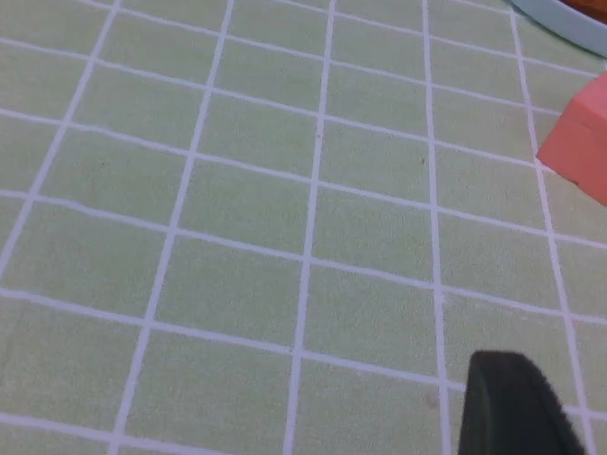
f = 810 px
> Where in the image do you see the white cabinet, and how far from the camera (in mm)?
I don't see a white cabinet.
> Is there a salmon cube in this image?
Yes.
